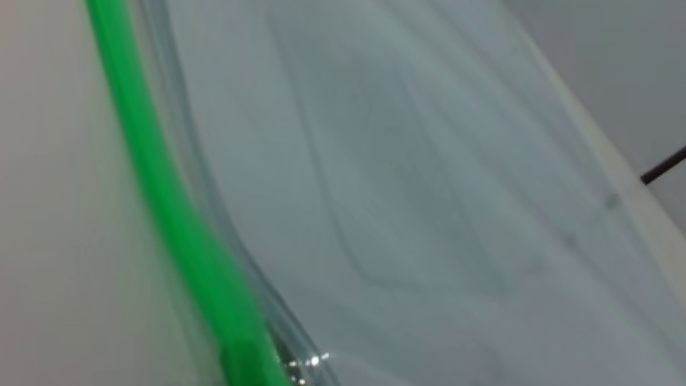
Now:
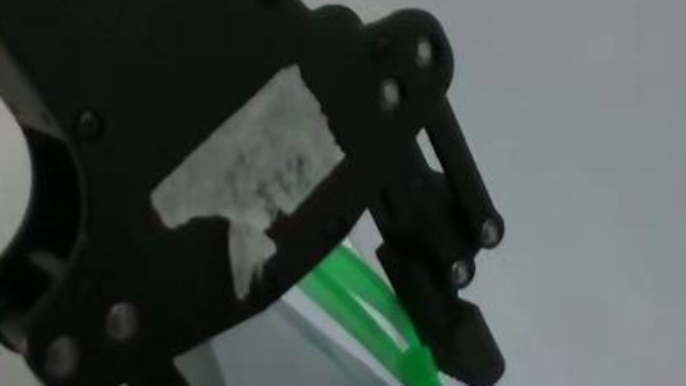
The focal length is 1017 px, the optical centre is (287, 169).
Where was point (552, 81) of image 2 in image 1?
out of view
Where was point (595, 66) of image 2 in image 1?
out of view
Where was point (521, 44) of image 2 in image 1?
out of view
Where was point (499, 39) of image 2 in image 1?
out of view
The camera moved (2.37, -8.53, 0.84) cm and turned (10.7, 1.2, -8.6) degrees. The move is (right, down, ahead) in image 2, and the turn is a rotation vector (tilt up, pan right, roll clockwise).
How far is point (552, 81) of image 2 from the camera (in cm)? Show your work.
In image 1: out of view, so can't triangulate
Depth by eye ≈ 47.4 cm
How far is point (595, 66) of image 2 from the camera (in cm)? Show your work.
In image 1: out of view, so can't triangulate
Depth by eye ≈ 46.2 cm
